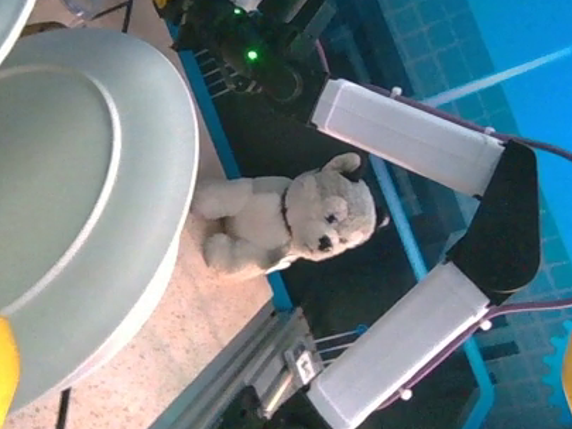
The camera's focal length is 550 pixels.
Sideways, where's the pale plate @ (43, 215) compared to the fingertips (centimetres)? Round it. 13 cm left.
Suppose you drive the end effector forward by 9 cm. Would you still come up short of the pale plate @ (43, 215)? Yes.
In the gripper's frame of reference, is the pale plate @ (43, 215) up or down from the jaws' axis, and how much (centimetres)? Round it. 9 cm down.
